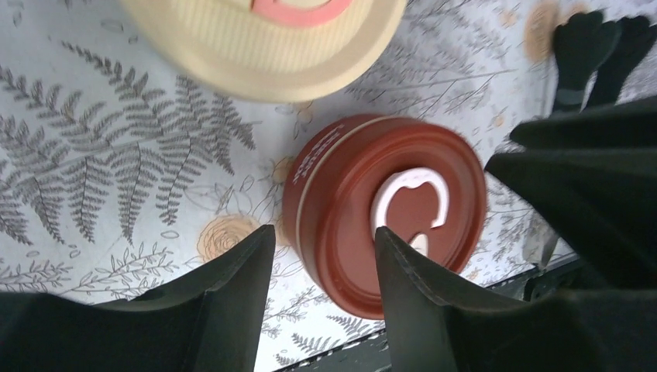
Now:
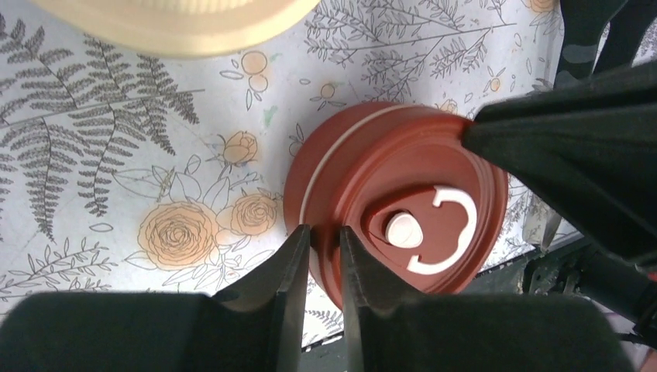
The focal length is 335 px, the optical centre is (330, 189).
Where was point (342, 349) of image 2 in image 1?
[360, 354]
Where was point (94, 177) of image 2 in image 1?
[169, 192]
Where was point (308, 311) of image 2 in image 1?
[332, 317]
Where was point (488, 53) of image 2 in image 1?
[492, 95]
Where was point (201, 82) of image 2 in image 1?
[260, 116]
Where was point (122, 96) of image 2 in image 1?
[198, 126]
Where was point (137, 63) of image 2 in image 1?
[212, 100]
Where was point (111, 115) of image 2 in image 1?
[188, 142]
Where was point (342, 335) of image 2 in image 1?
[361, 341]
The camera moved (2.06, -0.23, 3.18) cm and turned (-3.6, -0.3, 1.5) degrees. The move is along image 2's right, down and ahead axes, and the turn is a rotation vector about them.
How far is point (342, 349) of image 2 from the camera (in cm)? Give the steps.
Match in image 1: (360, 354)
Lens distortion: small
Corrected for the turn = (360, 354) rotated by (3.6, 0.3, -1.5) degrees = (365, 328)
Disparity in x = 365 - 342 = 23 px
Pixels from centre = 365 - 330 = 35 px
Depth = (focal length * move right - pixels from centre * move ahead) / disparity = (335 * 2.06 - 35 * 3.18) / 23 = (690.1 - 111.3) / 23 = 578.8 / 23 = 25.2 cm
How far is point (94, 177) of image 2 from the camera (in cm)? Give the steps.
Match in image 1: (169, 192)
Lens distortion: small
Corrected for the turn = (169, 192) rotated by (3.6, 0.3, -1.5) degrees = (171, 175)
Disparity in x = 171 - 94 = 77 px
Pixels from centre = 171 - 330 = -159 px
Depth = (focal length * move right - pixels from centre * move ahead) / disparity = (335 * 2.06 - (-159) * 3.18) / 77 = (690.1 - (-505.62)) / 77 = 1195.72 / 77 = 15.5 cm
